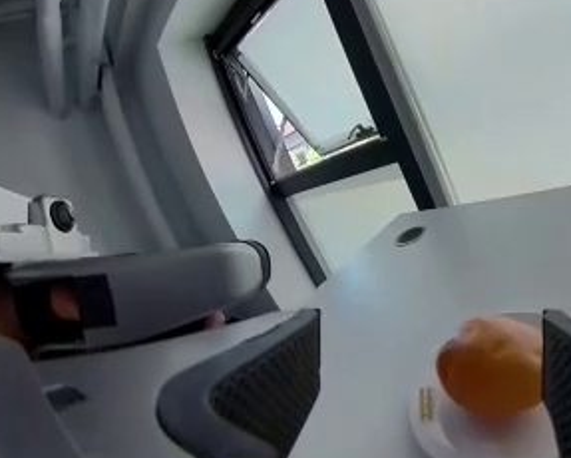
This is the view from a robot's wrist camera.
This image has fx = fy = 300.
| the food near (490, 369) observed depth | 16 cm |
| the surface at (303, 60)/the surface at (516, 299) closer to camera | the surface at (516, 299) |
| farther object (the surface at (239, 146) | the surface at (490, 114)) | the surface at (239, 146) |
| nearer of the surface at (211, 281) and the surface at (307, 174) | the surface at (211, 281) |
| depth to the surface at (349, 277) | 54 cm |
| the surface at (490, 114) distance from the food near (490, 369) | 80 cm |
